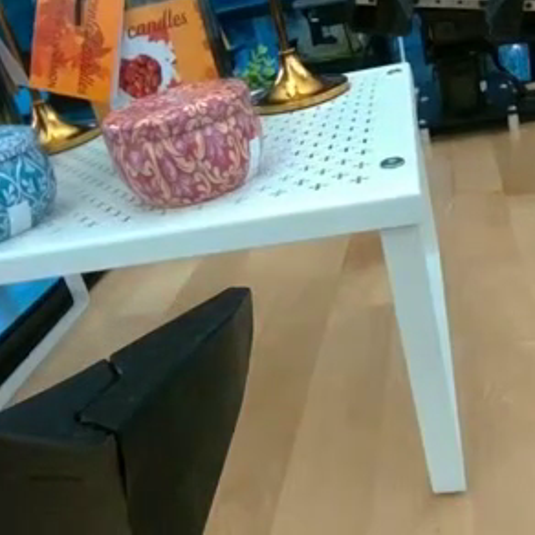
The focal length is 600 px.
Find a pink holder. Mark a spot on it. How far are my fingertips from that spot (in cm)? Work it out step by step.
Where the fingertips would meet: at (397, 315), depth ≈ 11.0 cm
Pink holder: at (184, 134), depth ≈ 22.4 cm
Forward = object depth - fingertip depth = 22.4 - 11.0 = 11.4 cm
Right of the fingertips ≈ -7.0 cm
Down from the fingertips ≈ -4.8 cm
Distance = √(forward² + right² + down²) = √(11.4² + (-7.0)² + (-4.8)²) = 14.2 cm
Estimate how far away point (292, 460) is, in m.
0.313
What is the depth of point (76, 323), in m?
0.496
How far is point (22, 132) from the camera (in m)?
0.255
